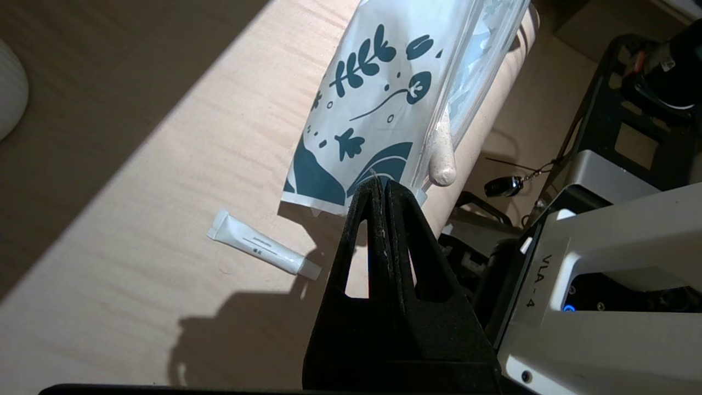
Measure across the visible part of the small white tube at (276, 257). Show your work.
Real size ≈ 7.3 cm
Edge pixels: (213, 222), (315, 279)
Size in pixels = √((315 - 213)² + (279 - 222)²) = 117 px
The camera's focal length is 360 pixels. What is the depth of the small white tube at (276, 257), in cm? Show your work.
Distance = focal length × real size / size in pixels = 360 × 7.3 / 117 = 22.5 cm
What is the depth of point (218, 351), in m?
0.21
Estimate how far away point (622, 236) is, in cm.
30.3
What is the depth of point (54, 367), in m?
0.19
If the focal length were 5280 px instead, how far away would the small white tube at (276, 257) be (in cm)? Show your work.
Distance = focal length × real size / size in pixels = 5280 × 7.3 / 117 = 329.4 cm
